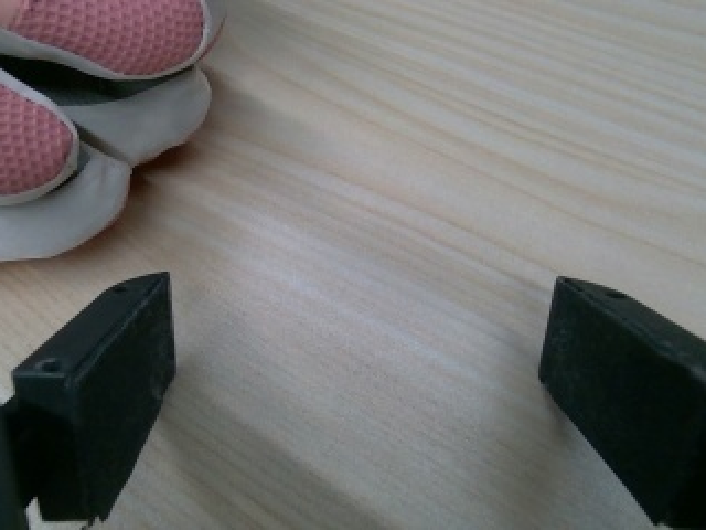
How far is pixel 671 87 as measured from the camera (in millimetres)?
157

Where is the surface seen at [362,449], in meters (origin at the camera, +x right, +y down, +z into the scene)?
(0.002, 0.037, 0.097)

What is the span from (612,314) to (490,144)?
76mm

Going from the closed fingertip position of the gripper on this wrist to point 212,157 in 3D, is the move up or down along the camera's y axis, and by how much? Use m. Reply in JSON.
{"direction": "up", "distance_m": 0.036}

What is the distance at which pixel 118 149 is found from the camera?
0.346 ft

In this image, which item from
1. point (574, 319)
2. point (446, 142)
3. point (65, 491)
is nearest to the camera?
point (65, 491)

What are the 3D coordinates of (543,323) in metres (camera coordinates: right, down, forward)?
(0.043, 0.013, 0.114)

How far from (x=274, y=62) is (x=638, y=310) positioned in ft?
0.403

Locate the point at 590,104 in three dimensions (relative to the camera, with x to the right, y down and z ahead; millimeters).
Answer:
(71, -48, 151)

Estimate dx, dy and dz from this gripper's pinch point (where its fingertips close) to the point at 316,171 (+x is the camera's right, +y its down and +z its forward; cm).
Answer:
(-0.9, -3.2, 1.8)

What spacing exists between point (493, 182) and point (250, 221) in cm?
6.6

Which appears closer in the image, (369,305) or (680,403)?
(680,403)

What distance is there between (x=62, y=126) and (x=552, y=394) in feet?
0.364

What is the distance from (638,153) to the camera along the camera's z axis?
0.143m

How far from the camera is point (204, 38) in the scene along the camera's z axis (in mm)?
102

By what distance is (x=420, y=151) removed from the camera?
137mm

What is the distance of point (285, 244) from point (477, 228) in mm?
49

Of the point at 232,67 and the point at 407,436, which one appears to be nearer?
the point at 407,436

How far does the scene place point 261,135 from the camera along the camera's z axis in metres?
0.135

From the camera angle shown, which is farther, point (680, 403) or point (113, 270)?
point (113, 270)

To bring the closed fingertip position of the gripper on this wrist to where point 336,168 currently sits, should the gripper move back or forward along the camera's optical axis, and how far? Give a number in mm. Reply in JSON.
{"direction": "forward", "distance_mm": 19}

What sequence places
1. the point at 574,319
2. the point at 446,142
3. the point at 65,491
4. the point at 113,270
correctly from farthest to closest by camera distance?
1. the point at 446,142
2. the point at 113,270
3. the point at 574,319
4. the point at 65,491

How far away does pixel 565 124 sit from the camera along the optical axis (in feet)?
0.480

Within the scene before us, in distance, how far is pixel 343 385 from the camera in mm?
103

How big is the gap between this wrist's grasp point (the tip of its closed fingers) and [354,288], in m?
0.002

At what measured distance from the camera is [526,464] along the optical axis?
9.8 cm

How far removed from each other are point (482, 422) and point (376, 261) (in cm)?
4.3
